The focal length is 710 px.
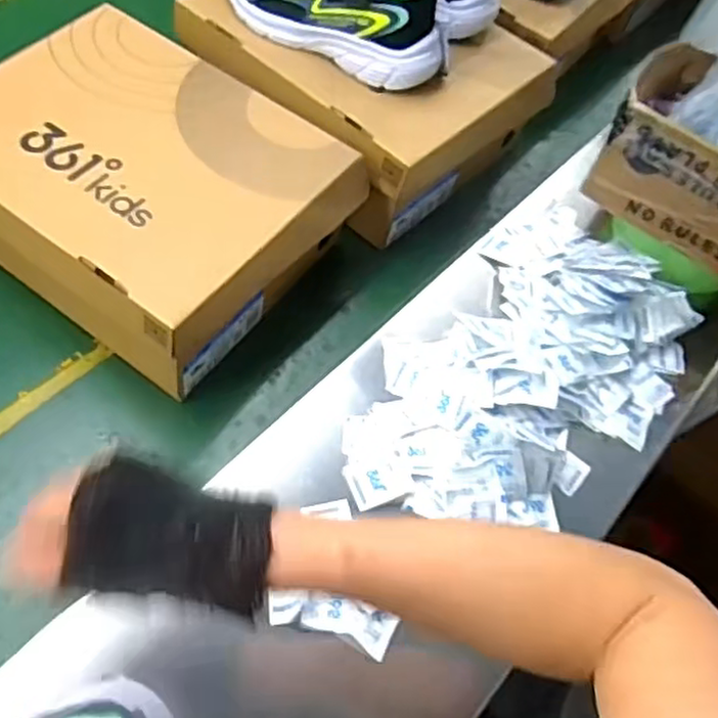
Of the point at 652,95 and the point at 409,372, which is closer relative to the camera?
the point at 409,372

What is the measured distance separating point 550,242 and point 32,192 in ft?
1.543

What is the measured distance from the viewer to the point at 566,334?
2.061 feet

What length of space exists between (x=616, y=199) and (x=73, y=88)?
49.4 centimetres

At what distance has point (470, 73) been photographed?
700 mm

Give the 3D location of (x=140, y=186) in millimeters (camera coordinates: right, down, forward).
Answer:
(-171, -135, 538)

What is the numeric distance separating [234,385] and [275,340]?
60 millimetres

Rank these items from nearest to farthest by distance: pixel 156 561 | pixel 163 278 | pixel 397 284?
1. pixel 156 561
2. pixel 163 278
3. pixel 397 284

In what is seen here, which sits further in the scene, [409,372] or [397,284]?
[397,284]

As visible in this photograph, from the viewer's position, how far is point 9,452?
52.6 centimetres

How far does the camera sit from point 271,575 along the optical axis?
309 millimetres

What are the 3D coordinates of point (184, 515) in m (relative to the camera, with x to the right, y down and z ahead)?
(-0.078, 0.070, 0.311)

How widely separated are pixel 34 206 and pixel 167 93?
168mm

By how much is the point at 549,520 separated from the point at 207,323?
298 millimetres

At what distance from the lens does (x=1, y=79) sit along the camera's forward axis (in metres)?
0.573

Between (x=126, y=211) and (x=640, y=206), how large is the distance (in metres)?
0.454

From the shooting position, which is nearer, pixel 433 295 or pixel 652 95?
pixel 433 295

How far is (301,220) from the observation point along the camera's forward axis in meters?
0.571

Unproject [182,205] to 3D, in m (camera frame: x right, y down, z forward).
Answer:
(-0.139, -0.120, 0.542)

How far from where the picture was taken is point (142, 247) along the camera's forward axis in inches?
20.20

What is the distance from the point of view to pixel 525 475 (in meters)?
0.555

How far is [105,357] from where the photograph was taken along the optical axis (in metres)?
0.586

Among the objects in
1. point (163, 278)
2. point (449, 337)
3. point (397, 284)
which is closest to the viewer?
point (163, 278)
